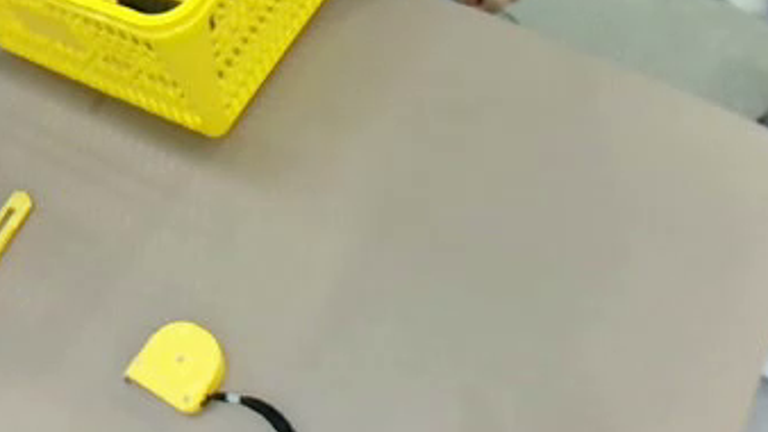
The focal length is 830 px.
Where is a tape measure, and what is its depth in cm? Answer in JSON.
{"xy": [180, 362], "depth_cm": 56.7}
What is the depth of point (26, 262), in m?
0.65
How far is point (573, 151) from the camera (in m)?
0.64
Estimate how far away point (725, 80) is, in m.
1.73
